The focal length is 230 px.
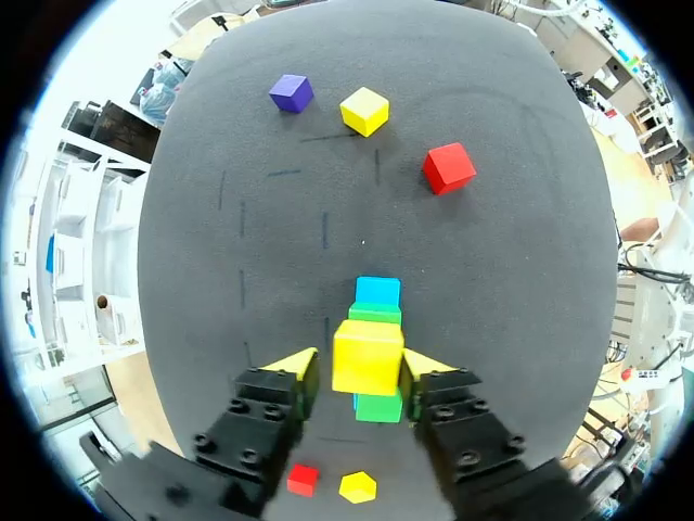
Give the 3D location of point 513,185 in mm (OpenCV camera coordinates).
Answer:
(150, -77, 173)

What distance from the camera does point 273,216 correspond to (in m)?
0.195

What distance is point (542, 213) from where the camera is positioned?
0.169m

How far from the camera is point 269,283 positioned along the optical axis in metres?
0.194

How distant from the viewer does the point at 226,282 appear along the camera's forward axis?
199 mm

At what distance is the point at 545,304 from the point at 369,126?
237mm

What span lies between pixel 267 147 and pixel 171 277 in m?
0.189

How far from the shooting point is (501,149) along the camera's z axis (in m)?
0.174

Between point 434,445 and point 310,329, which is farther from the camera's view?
point 310,329

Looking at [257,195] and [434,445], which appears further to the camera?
[257,195]

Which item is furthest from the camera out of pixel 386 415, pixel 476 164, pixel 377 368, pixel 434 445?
pixel 476 164

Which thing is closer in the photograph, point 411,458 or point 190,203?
point 411,458

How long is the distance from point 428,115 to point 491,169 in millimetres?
80

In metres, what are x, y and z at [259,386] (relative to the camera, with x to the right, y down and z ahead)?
(-0.036, 0.045, 0.070)

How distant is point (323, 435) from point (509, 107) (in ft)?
1.360

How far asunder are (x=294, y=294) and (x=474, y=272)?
156mm

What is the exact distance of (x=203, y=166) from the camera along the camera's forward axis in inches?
8.10

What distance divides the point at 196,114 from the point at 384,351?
0.368 meters

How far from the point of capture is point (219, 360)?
0.657 feet

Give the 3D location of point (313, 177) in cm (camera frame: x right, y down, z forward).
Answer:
(-3.9, -7.8, 19.1)

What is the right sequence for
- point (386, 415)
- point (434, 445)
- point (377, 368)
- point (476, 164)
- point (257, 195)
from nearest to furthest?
point (434, 445)
point (377, 368)
point (386, 415)
point (476, 164)
point (257, 195)

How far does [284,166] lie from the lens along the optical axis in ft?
0.638

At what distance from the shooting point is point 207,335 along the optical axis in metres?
0.202
